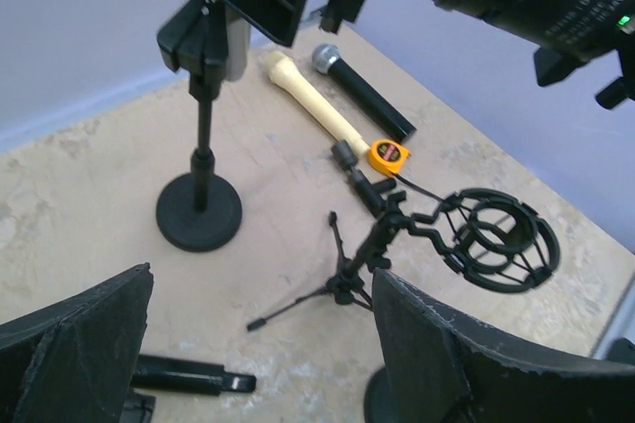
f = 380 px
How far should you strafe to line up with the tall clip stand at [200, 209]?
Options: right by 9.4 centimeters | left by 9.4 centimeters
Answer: left by 9.4 centimeters
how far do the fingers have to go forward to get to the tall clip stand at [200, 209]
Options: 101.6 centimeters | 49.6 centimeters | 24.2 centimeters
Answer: 24.2 centimeters
